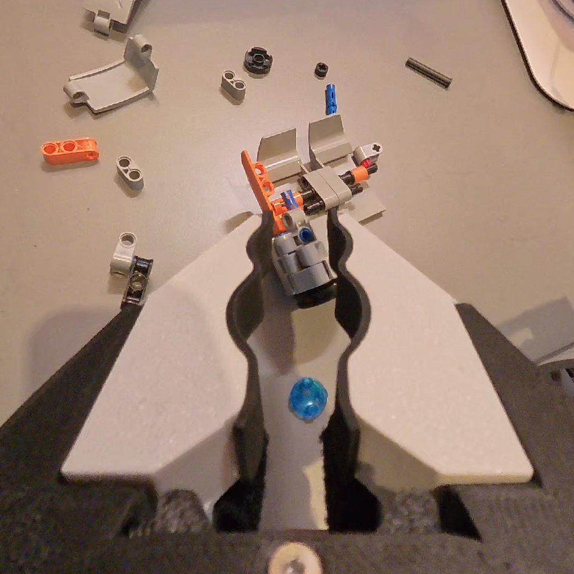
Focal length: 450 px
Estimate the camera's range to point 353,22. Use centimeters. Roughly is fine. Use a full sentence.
The z-distance from the camera to point 353,22 is 28 cm.
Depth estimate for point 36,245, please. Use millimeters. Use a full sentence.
Point 36,245 has a depth from the camera of 198 mm.
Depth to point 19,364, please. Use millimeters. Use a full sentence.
The estimated depth of point 19,364 from the camera is 182 mm.
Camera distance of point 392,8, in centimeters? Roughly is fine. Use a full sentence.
The depth of point 392,8 is 29 cm.
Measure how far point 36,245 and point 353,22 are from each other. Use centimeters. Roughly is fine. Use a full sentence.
The distance of point 36,245 from point 353,22 is about 23 cm.
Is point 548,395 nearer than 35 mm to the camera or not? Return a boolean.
false
